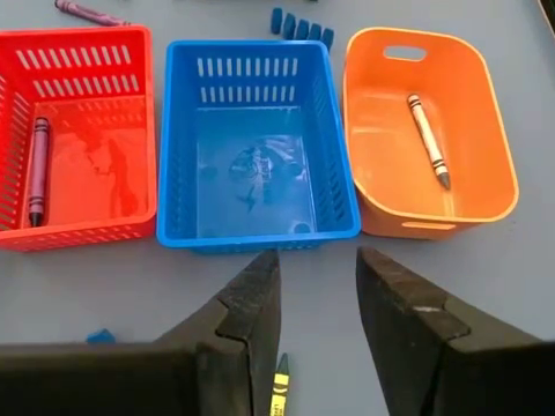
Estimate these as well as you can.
Which side should I shove the orange tray seen at 476,139 from, right or left, so it slides out of the frame across the more distant side edge?
a: right
b: left
=> a: right
Would a small pan to the left move the orange tray seen at 476,139 closer to the edge of the picture?
a: yes
b: no
=> a: yes
